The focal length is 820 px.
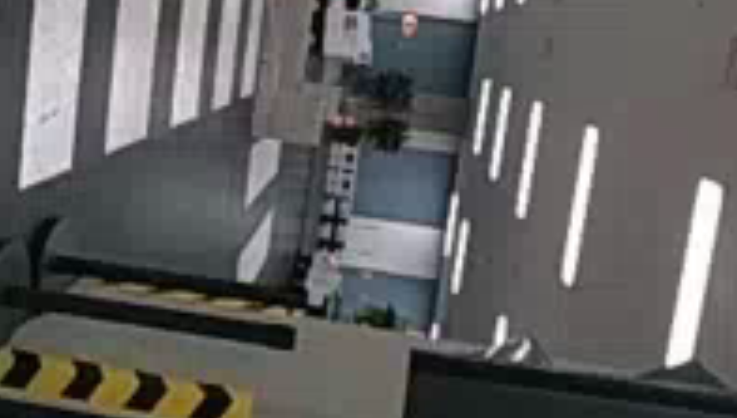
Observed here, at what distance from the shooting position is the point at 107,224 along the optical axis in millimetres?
3279

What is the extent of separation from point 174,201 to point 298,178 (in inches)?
258.22

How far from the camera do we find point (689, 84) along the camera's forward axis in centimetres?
458.3

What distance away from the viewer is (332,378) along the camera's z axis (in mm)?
2606

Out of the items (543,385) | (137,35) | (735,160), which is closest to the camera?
(543,385)

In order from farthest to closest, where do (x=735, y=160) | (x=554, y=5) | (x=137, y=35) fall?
1. (x=554, y=5)
2. (x=735, y=160)
3. (x=137, y=35)

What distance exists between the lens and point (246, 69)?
5.856 meters

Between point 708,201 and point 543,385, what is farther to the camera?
point 708,201

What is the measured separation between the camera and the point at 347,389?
2540mm

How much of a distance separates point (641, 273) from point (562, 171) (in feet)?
7.593

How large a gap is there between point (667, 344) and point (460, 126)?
830.6 cm

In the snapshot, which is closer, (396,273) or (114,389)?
(114,389)

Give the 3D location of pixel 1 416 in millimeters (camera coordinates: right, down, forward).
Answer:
(-690, 388, 1519)

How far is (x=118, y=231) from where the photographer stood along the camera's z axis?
3.449m

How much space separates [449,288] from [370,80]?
11.096 feet

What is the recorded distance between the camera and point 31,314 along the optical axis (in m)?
2.518

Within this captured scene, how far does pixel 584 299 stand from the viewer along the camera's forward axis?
19.945 feet

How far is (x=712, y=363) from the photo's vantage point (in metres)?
3.944

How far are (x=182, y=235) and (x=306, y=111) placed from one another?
2347mm

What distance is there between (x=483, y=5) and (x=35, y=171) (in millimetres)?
10362

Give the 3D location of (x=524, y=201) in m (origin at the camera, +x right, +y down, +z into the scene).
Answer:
(1.569, -0.097, 8.561)

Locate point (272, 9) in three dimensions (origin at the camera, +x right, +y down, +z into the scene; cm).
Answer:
(-78.6, -162.6, 649.5)

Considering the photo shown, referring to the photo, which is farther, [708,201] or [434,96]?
[434,96]
